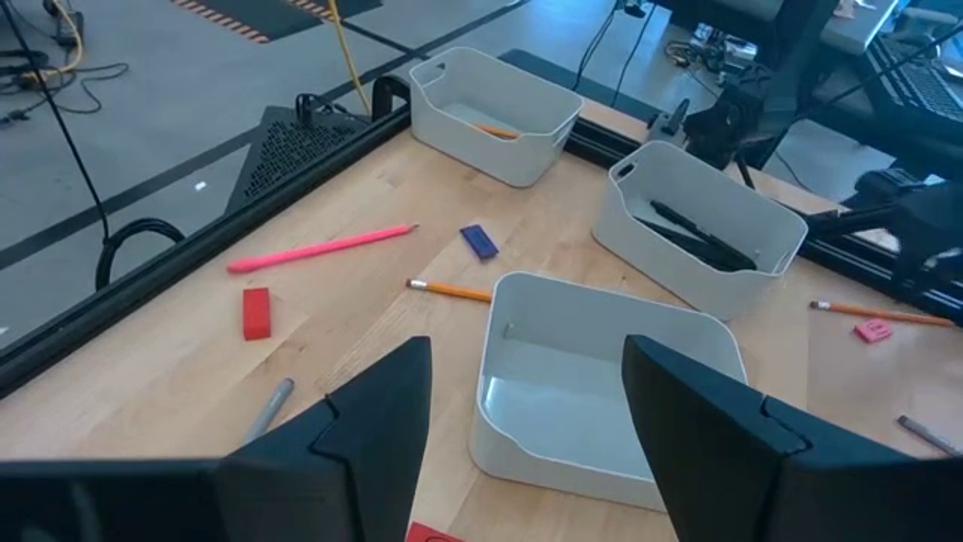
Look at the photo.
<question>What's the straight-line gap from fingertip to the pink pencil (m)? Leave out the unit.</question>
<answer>0.397</answer>
